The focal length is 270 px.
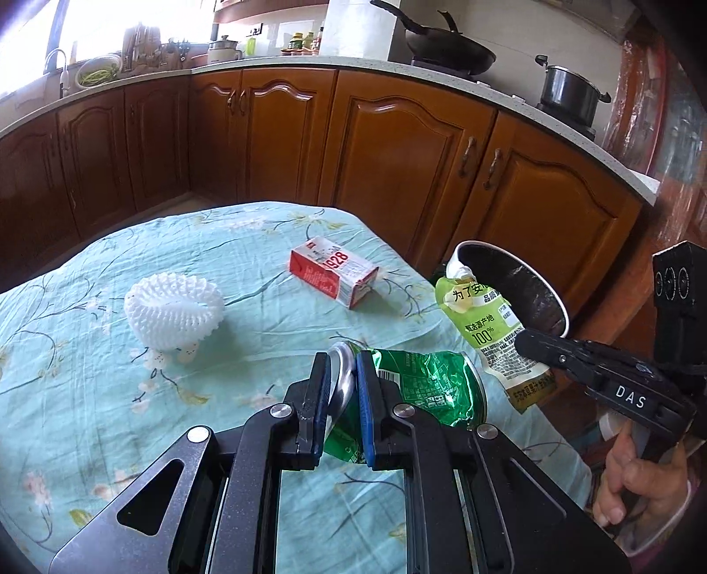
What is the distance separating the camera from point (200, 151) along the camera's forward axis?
1.113 m

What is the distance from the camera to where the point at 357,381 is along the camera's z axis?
0.104 m

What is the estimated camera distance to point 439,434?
6.5cm

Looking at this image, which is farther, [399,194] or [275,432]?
[399,194]

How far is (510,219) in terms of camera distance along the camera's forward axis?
57.7cm

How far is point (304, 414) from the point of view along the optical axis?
0.257ft

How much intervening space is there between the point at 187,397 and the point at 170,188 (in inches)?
56.86

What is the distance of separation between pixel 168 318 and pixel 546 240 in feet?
2.497

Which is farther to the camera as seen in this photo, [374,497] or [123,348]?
[123,348]

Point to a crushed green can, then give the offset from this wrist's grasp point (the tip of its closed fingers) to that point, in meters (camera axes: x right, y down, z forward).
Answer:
(424, 388), offset (0.040, 0.012, -0.012)

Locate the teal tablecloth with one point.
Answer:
(88, 397)

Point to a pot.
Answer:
(569, 94)

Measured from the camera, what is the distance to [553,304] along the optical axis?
0.324 meters

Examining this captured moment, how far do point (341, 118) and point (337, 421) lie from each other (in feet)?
2.633

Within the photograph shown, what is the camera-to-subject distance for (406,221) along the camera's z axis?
0.753 metres

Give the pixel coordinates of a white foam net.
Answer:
(171, 309)

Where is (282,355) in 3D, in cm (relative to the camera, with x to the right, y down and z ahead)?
(-4.9, 5.5, 22.1)

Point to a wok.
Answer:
[445,49]

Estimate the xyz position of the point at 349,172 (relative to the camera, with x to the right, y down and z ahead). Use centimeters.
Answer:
(2.8, -35.5, 77.1)

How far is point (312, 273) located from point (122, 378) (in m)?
0.215

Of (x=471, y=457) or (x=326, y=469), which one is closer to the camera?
(x=471, y=457)

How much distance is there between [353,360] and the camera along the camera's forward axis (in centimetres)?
11.2
